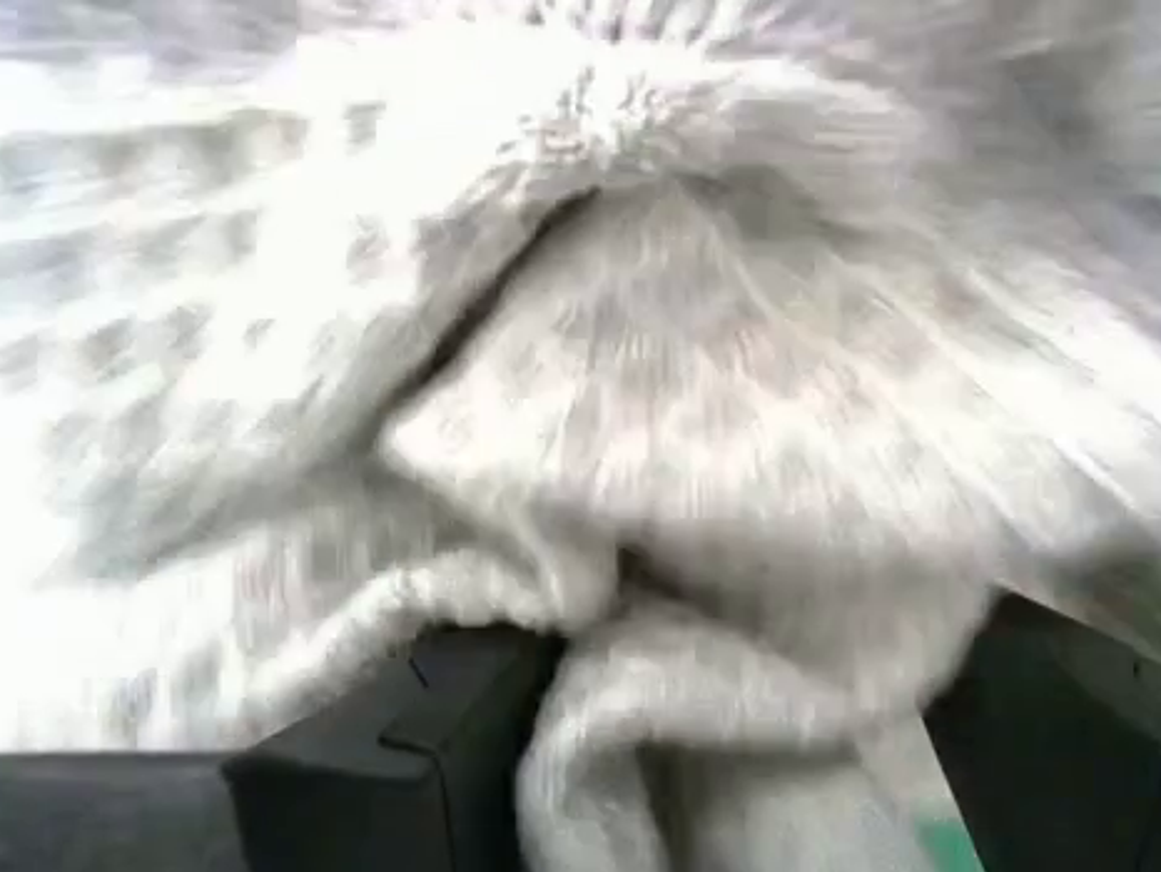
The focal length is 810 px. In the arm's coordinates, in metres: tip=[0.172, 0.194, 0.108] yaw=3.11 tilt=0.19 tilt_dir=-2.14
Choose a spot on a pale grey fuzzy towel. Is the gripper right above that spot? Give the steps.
Pale grey fuzzy towel: pixel (706, 449)
Going straight down, the gripper lands at: (737, 596)
Offset right in the image ≈ -0.008 m
Offset up in the image ≈ 0.025 m
Image right, in the arm's axes = (cos(yaw), sin(yaw)) = (cos(3.11), sin(3.11)) = (-1.000, 0.032)
Image up, in the arm's axes = (-sin(yaw), cos(yaw)) = (-0.032, -1.000)
Move = offset right × image right + offset up × image up = -0.008 × (-1.000, 0.032) + 0.025 × (-0.032, -1.000) = (0.007, -0.025) m
Goal = tip + move = (0.172, 0.194) + (0.007, -0.025) = (0.179, 0.169) m
Length of the move = √(0.007² + (-0.025)²) = 0.026 m
Lined up (within 0.02 m)? 0.026 ≥ 0.02, so no
